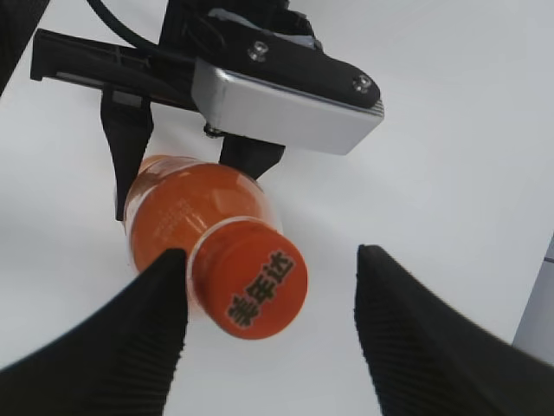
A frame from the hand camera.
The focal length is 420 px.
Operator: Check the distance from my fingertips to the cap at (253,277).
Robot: 1.4cm
